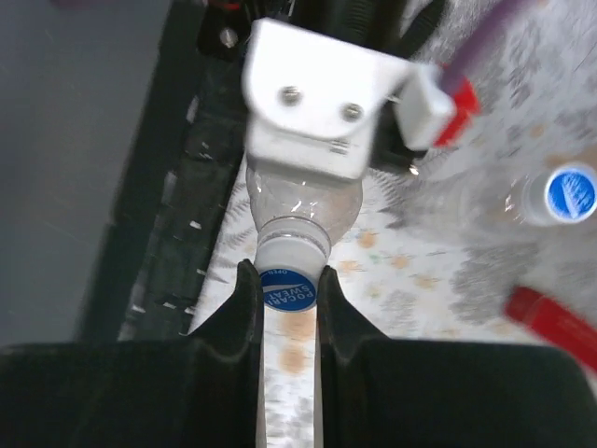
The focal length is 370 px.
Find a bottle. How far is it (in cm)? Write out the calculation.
Pixel: (465, 214)
Edge pixels: (499, 163), (500, 244)
Size in pixels = sqrt((500 - 499)^2 + (244 - 163)^2) = 81 px
Actual size: about 8.8 cm
Distance = focal length * actual size / size in pixels = 370 * 8.8 / 81 = 40.2 cm
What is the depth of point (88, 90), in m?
0.412
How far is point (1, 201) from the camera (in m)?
0.411
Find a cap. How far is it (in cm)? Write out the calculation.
Pixel: (561, 195)
Edge pixels: (558, 168), (562, 223)
Size in pixels = sqrt((562 - 558)^2 + (223 - 168)^2) = 55 px
Actual size: about 2.9 cm
Distance = focal length * actual size / size in pixels = 370 * 2.9 / 55 = 19.5 cm
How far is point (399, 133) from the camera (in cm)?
12.1
